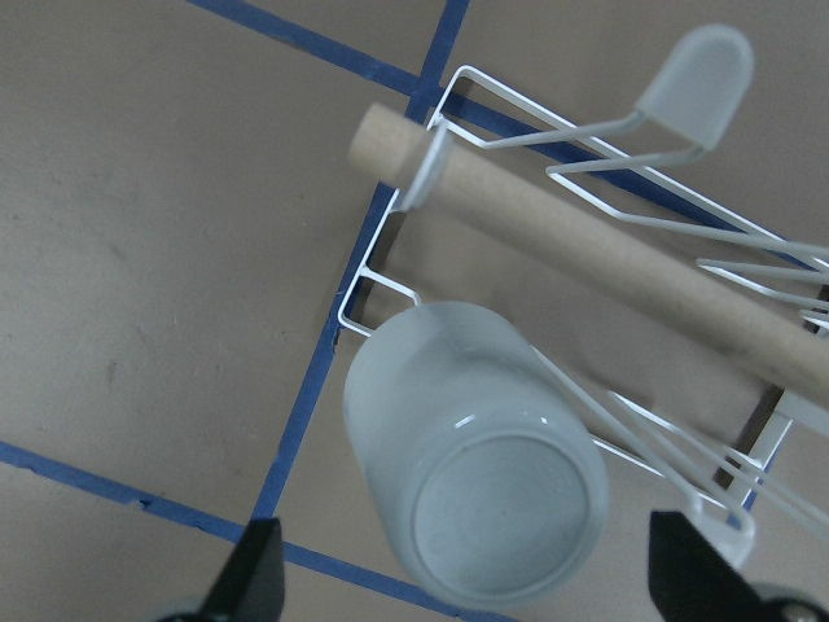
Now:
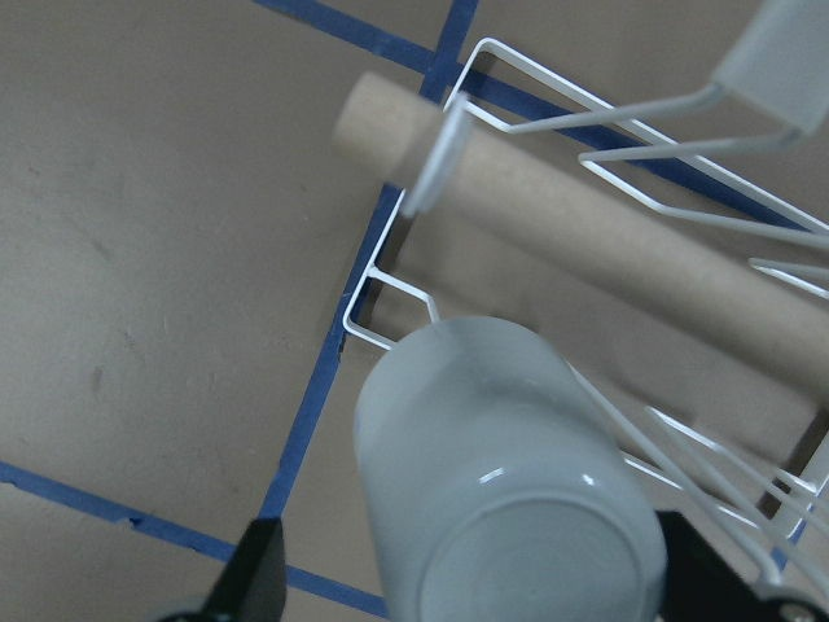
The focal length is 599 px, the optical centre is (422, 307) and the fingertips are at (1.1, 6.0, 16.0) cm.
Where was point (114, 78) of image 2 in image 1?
[131, 98]
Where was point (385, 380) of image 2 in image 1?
[375, 352]
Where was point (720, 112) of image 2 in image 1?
[648, 132]
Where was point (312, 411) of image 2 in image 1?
[309, 399]
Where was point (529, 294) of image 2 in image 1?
[503, 292]
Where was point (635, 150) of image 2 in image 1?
[594, 163]
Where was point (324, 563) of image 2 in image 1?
[322, 539]
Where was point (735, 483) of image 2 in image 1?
[691, 460]
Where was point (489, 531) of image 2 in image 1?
[467, 463]
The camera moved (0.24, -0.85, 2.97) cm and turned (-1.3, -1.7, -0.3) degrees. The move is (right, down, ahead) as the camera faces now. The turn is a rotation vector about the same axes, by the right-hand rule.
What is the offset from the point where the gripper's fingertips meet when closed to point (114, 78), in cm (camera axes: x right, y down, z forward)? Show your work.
Same point in image 1: (131, 98)
Lens distortion: small
Without the rotation = (131, 98) rotated by (1.3, 1.7, 0.3) degrees = (152, 84)
Shift in x = 152 - 114 = 38 px
Pixels from centre = 152 - 422 = -270 px
Depth = (focal length * move right - pixels from centre * move ahead) / shift = (599 * 0.24 - (-270) * 2.97) / 38 = (143.76 - (-801.9)) / 38 = 945.66 / 38 = 24.9 cm
Right of the camera = (x - centre x) * depth / focal length = (114 - 422) * 24.9 / 599 = -12.8 cm
Down from the camera = (y - centre y) * depth / focal length = (78 - 307) * 24.9 / 599 = -9.5 cm
Offset = (right, down, depth) - fingertips = (-12.8, -9.5, 24.9) - (1.1, 6.0, 16.0) = (-13.9, -15.5, 8.9) cm
Between the fingers? no
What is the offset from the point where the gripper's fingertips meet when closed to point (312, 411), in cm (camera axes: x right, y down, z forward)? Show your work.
Same point in image 1: (309, 399)
Lens distortion: small
Without the rotation = (309, 399) rotated by (1.3, 1.7, 0.3) degrees = (327, 384)
Shift in y = 384 - 411 = -27 px
Pixels from centre = 384 - 307 = 77 px
Depth = (focal length * move down - pixels from centre * move ahead) / shift = (599 * (-0.85) - 77 * 2.97) / (-27) = (-509.15 - 228.69) / (-27) = -737.84 / (-27) = 27.3 cm
Right of the camera = (x - centre x) * depth / focal length = (312 - 422) * 27.3 / 599 = -5.0 cm
Down from the camera = (y - centre y) * depth / focal length = (411 - 307) * 27.3 / 599 = 4.7 cm
Offset = (right, down, depth) - fingertips = (-5.0, 4.7, 27.3) - (1.1, 6.0, 16.0) = (-6.1, -1.3, 11.3) cm
Between the fingers? no
